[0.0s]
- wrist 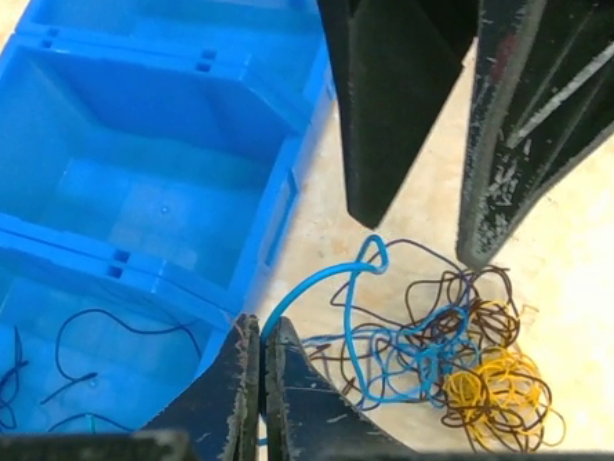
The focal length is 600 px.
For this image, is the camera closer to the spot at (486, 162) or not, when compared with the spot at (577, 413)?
Yep
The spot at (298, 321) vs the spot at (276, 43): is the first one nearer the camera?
Yep
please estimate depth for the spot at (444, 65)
The range from the camera to the spot at (444, 65) is 20.7 cm.
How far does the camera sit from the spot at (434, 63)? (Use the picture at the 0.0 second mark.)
Relative to the camera, the spot at (434, 63) sits at a depth of 20.3 cm.
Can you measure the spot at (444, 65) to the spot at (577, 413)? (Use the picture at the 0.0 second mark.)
The straight-line distance between the spot at (444, 65) and the spot at (577, 413) is 28.2 cm.
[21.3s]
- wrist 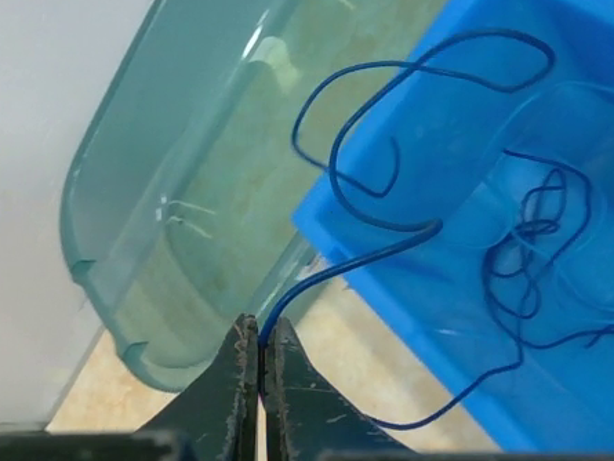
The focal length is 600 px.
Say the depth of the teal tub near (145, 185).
In this image, the depth of the teal tub near (145, 185) is roughly 51.3 cm.
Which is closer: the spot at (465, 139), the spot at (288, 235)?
In the comparison between the spot at (465, 139) and the spot at (288, 235), the closer to the camera is the spot at (465, 139).
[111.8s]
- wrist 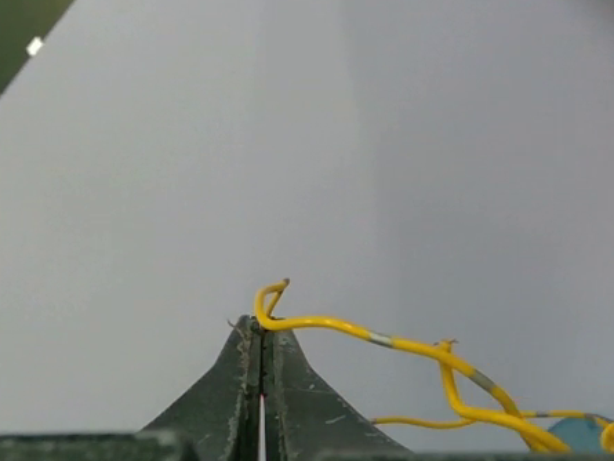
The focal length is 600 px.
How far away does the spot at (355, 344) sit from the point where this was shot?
The distance between the lens and the spot at (355, 344) is 78.9 cm.
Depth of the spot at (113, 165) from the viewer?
As far as I can tell, the spot at (113, 165) is 74.2 cm from the camera.
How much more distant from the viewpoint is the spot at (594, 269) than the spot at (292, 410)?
From the viewpoint, the spot at (594, 269) is farther than the spot at (292, 410) by approximately 79.4 cm.
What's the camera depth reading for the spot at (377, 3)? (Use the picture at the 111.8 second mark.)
The spot at (377, 3) has a depth from the camera of 86.3 cm.
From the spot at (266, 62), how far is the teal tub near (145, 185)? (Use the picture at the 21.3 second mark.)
The teal tub near (145, 185) lies at a distance from the spot at (266, 62) of about 14.7 cm.
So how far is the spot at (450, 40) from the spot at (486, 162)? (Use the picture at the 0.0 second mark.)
The direct distance between the spot at (450, 40) and the spot at (486, 162) works out to 6.8 cm.
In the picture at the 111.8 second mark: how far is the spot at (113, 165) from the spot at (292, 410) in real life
distance from the spot at (292, 410) to the spot at (113, 165) is roughly 70.4 cm
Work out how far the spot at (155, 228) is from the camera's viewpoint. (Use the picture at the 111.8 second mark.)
The camera is separated from the spot at (155, 228) by 74.5 cm.
